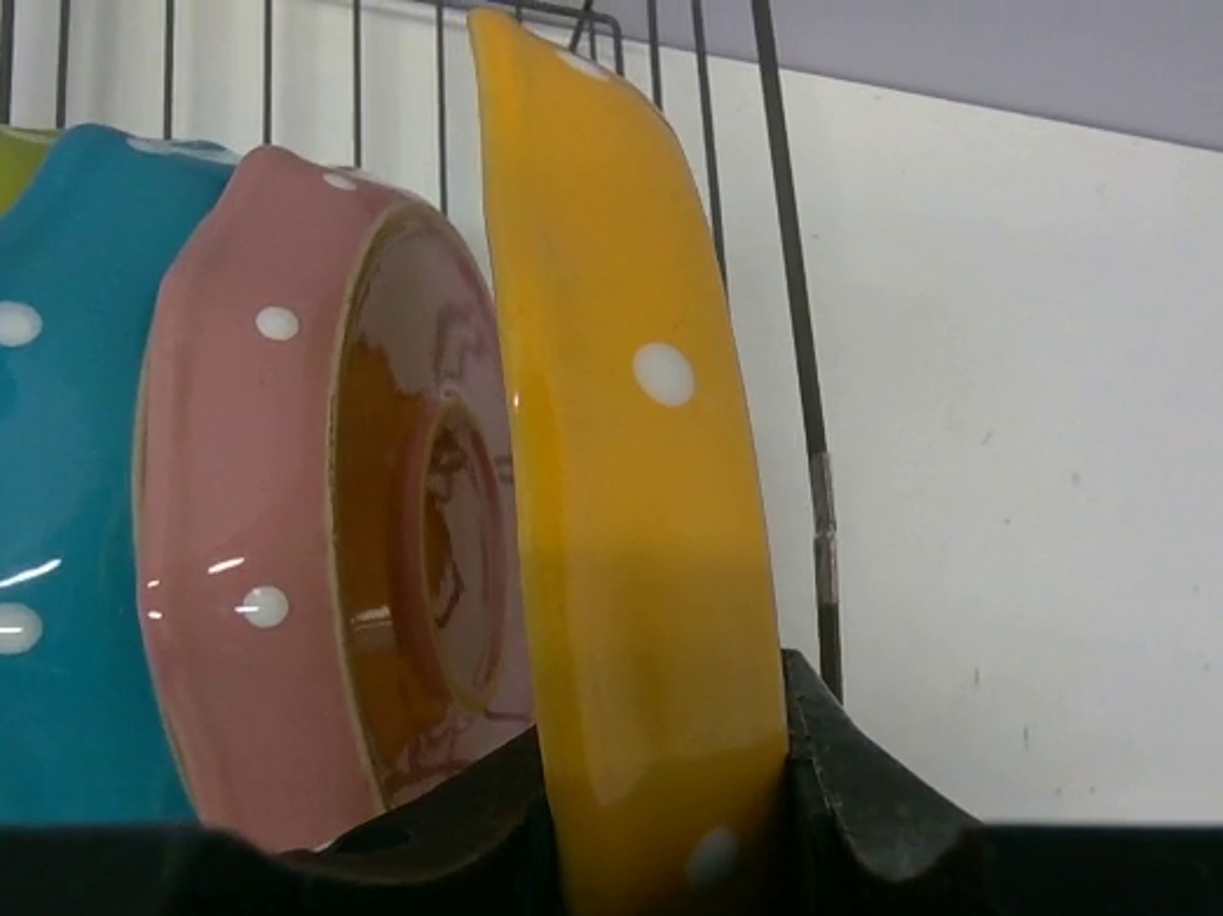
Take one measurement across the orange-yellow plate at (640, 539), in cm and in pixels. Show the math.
Actual size ≈ 2.5 cm
Edges: (523, 575), (765, 548)
Apparent size = sqrt((765 - 523)^2 + (575 - 548)^2) = 244 px
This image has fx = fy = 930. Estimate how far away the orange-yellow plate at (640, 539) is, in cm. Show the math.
Depth = focal length * actual size / apparent size = 930 * 2.5 / 244 = 9.5 cm
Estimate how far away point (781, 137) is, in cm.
42.8
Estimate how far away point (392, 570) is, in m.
0.168
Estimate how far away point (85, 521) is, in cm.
13.8
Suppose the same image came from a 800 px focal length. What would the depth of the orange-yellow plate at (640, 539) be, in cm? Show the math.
Depth = focal length * actual size / apparent size = 800 * 2.5 / 244 = 8.2 cm
